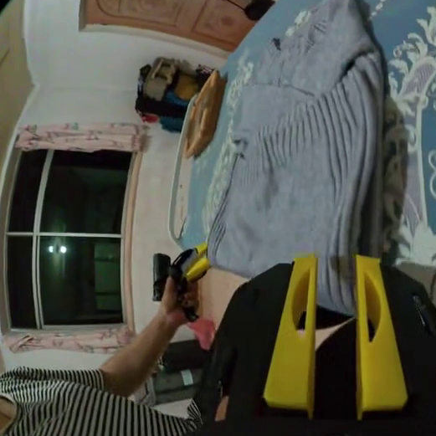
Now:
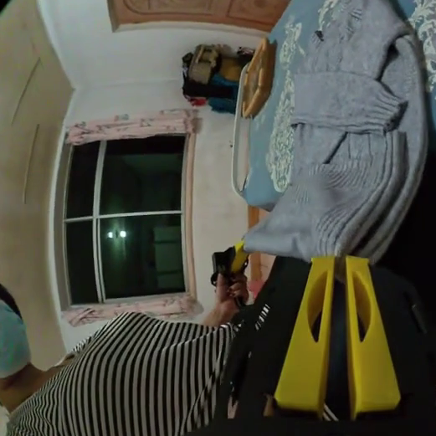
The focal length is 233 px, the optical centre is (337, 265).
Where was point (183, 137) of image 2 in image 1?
[130, 155]
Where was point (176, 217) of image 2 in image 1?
[117, 240]
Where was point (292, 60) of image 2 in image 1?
[237, 103]
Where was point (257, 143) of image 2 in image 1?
[196, 190]
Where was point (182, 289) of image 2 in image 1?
[119, 320]
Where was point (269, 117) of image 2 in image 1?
[209, 164]
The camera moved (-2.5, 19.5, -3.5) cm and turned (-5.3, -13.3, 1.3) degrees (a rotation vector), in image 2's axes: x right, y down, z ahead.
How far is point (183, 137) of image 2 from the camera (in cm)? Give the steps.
Same point in image 1: (130, 155)
Lens distortion: too large to triangulate
Depth ≈ 266.0 cm
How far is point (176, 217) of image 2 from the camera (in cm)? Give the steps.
Same point in image 1: (117, 240)
Lens distortion: too large to triangulate
Depth ≈ 284.8 cm
